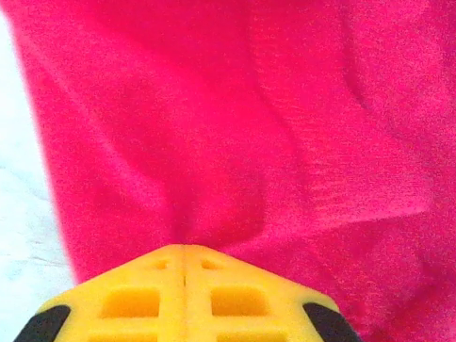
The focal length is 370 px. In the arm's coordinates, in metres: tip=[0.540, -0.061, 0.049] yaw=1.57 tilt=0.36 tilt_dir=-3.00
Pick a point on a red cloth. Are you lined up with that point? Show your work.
Red cloth: at (263, 87)
Spot straight below the gripper: (188, 230)
Error right in the image ≈ 0.021 m
Error up in the image ≈ 0.045 m
Image right, in the arm's axes = (cos(yaw), sin(yaw)) = (cos(1.57), sin(1.57)) = (0.001, 1.000)
Image up, in the arm's axes = (-sin(yaw), cos(yaw)) = (-1.000, 0.001)
Move = error right · image right + error up · image up = 0.021 · (0.001, 1.000) + 0.045 · (-1.000, 0.001) = (-0.045, 0.021) m
Goal = tip + move = (0.540, -0.061) + (-0.045, 0.021) = (0.495, -0.040) m
Distance to move = √((-0.045)² + 0.021²) = 0.050 m
Lined up (within 0.02 m)? 0.050 ≥ 0.02, so no
